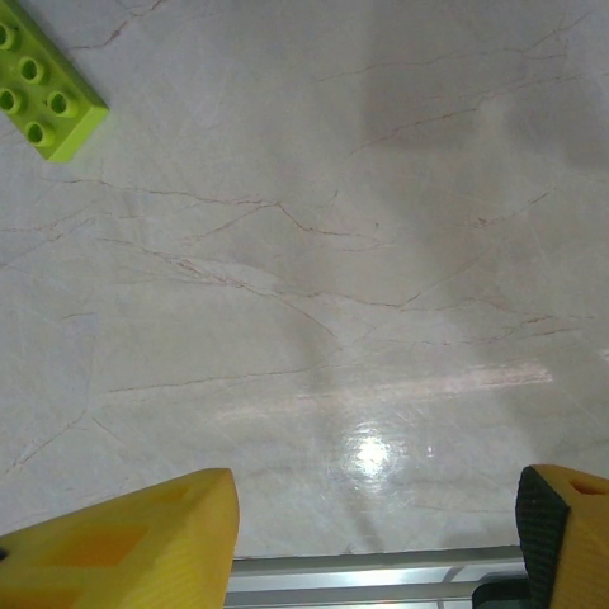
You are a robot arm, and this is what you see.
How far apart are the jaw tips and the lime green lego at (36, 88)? 0.201 meters.
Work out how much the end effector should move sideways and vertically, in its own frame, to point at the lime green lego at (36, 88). 0.130 meters to the left and 0.064 meters up.
